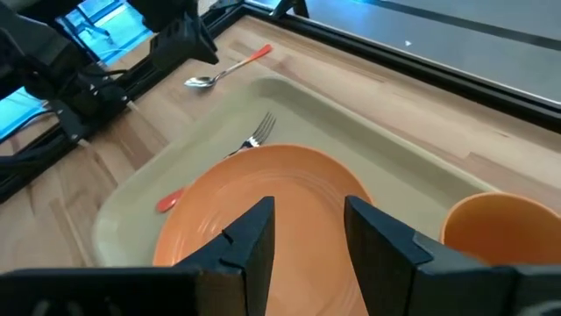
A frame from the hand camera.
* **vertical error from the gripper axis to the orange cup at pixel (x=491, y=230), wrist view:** down: 0.075 meters
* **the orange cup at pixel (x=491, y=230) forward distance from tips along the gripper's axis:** 0.092 meters
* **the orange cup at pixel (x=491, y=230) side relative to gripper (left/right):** right
